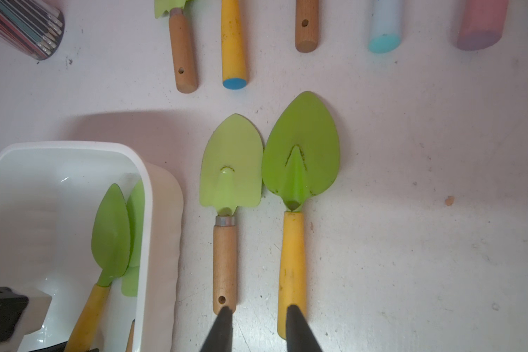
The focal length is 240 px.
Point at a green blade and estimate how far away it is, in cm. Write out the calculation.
Location: (231, 176)
Endpoints: (229, 215), (232, 114)
Apparent span = sqrt((232 - 229)**2 + (215 - 114)**2) = 101 px
Physical span ~ 10.2 cm
Distance from the camera = focal length * physical span / apparent span = 240 * 10.2 / 101 = 24.2 cm
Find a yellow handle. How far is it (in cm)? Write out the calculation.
Location: (294, 262)
Endpoints: (279, 274), (306, 276)
Apparent span = sqrt((306 - 279)**2 + (276 - 274)**2) = 27 px
Physical span ~ 2.2 cm
Distance from the camera = focal length * physical span / apparent span = 240 * 2.2 / 27 = 19.6 cm
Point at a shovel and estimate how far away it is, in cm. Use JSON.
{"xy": [301, 158], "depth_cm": 20.5}
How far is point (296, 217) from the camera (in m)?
0.200
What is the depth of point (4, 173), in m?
0.273
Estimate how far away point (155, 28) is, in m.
0.305
